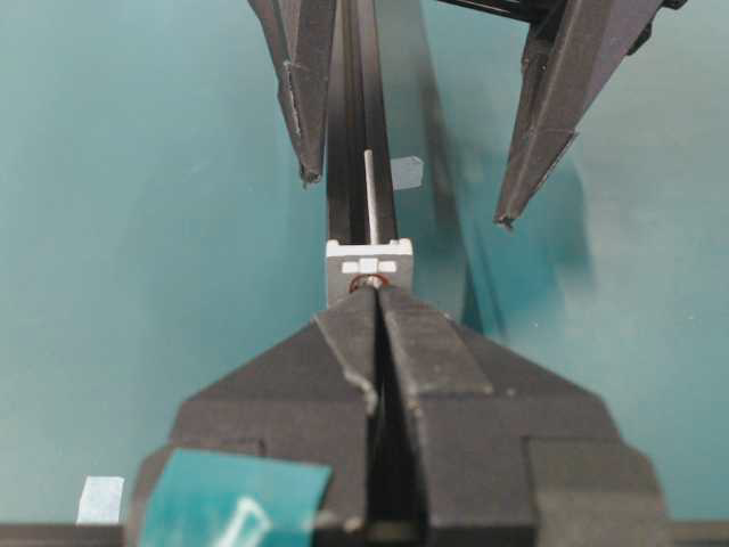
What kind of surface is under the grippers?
A plain teal surface
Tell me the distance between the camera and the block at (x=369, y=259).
173mm
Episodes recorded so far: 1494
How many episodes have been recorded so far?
1494 episodes
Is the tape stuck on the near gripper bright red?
No, the tape on the near gripper is teal.
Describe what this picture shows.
A dark gripper with its fingers nearly closed is at a small white and grey block with a thin metal rod by it, while another pair of dark gripper fingers is open on the far side, above a teal surface with a black rail.
